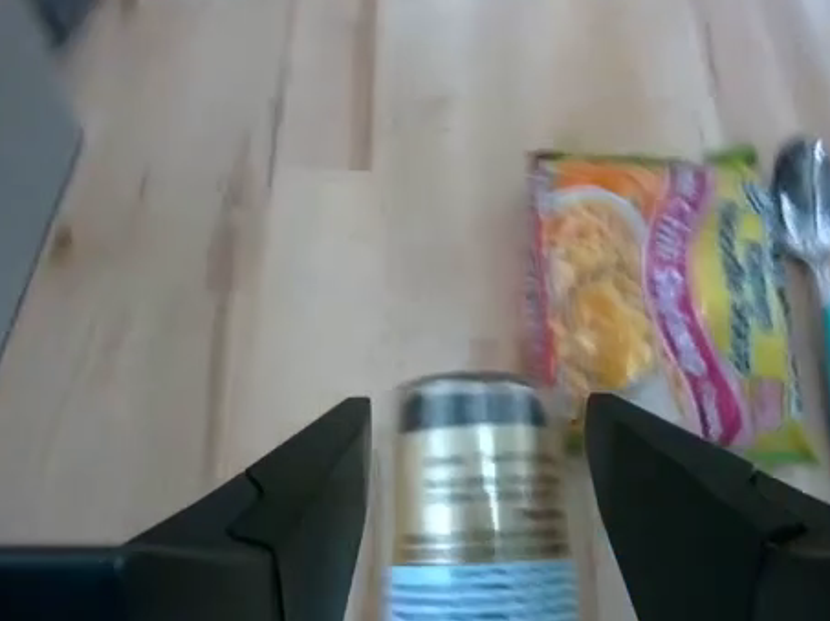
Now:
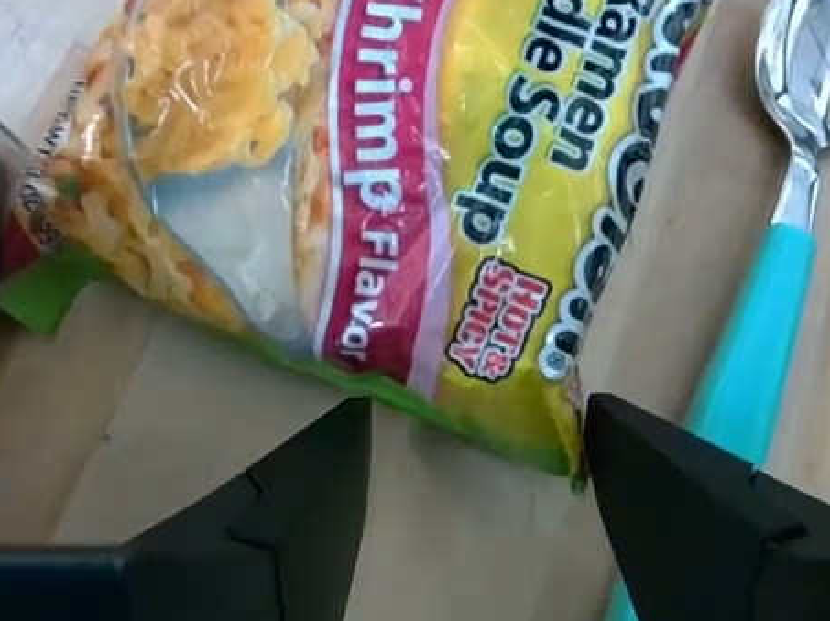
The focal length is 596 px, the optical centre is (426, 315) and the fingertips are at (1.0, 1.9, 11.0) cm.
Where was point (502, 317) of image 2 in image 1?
[769, 401]
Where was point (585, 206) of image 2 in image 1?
[780, 346]
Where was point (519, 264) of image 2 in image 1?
[765, 377]
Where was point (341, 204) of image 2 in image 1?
[685, 377]
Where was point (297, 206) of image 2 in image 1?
[670, 385]
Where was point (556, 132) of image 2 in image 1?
[756, 318]
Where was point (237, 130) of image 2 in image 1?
[631, 361]
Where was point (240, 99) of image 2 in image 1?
[627, 348]
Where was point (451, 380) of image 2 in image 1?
[761, 436]
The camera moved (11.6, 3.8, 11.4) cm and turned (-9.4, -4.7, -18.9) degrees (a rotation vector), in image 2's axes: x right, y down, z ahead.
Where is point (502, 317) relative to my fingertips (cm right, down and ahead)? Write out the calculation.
Match in image 1: (769, 401)
Lens distortion: small
Without the rotation = (769, 401) rotated by (9.4, 4.7, 18.9) degrees = (794, 423)
Parallax in x = 794 − 502 = 292 px
Pixels from centre = 794 − 426 = 368 px
Depth = (focal length × move right − pixels from centre × move ahead) / parallax = (596 × 11.6 − 368 × 11.4) / 292 = (6913.6 − 4195.2) / 292 = 2718.4 / 292 = 9.3 cm
Right of the camera = (x − centre x) × depth / focal length = (502 − 426) × 9.3 / 596 = 1.2 cm
Down from the camera = (y − centre y) × depth / focal length = (317 − 315) × 9.3 / 596 = 0.0 cm
Offset = (right, down, depth) − fingertips = (1.2, 0.0, 9.3) − (1.0, 1.9, 11.0) = (0.2, -1.9, -1.7) cm
Between the fingers? no
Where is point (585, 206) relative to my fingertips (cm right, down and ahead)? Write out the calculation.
Match in image 1: (780, 346)
Lens distortion: small
Without the rotation = (780, 346) rotated by (9.4, 4.7, 18.9) degrees = (830, 375)
Parallax in x = 830 − 585 = 245 px
Pixels from centre = 830 − 426 = 404 px
Depth = (focal length × move right − pixels from centre × move ahead) / parallax = (596 × 11.6 − 404 × 11.4) / 245 = (6913.6 − 4605.6) / 245 = 2308 / 245 = 9.4 cm
Right of the camera = (x − centre x) × depth / focal length = (585 − 426) × 9.4 / 596 = 2.5 cm
Down from the camera = (y − centre y) × depth / focal length = (206 − 315) × 9.4 / 596 = -1.7 cm
Offset = (right, down, depth) − fingertips = (2.5, -1.7, 9.4) − (1.0, 1.9, 11.0) = (1.5, -3.6, -1.6) cm
Between the fingers? no
